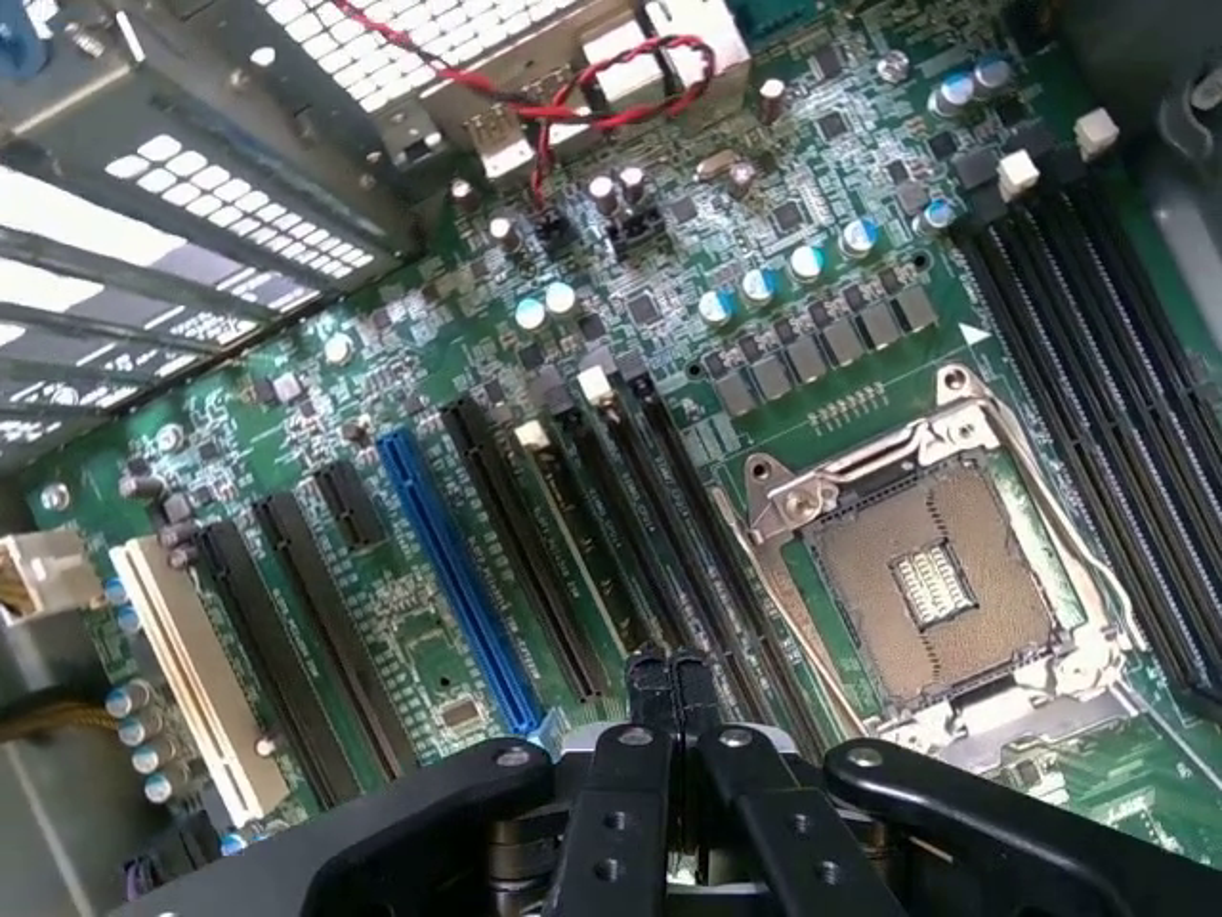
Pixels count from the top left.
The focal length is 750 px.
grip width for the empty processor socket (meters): 0.05
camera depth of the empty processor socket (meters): 0.20
